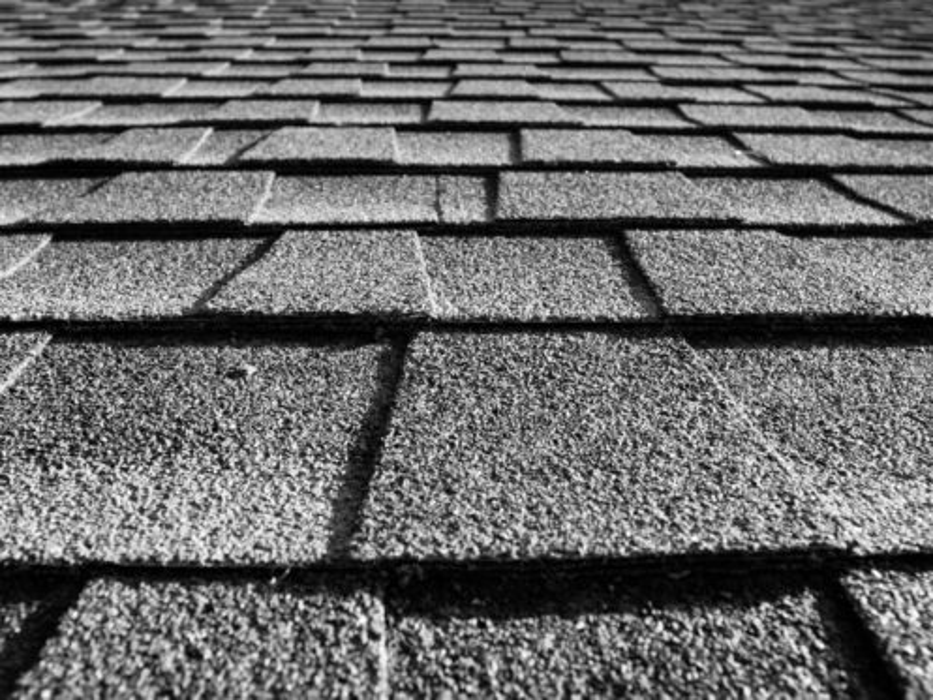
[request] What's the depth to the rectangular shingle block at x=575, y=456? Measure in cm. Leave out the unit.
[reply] 30.9
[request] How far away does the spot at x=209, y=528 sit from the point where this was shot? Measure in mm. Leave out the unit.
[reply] 281
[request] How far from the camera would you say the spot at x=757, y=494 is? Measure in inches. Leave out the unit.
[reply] 11.5
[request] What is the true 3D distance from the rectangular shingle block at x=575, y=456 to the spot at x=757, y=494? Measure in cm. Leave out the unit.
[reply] 6.5
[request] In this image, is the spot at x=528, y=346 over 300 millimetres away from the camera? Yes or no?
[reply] Yes.
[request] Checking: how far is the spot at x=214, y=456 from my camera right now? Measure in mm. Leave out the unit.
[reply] 314
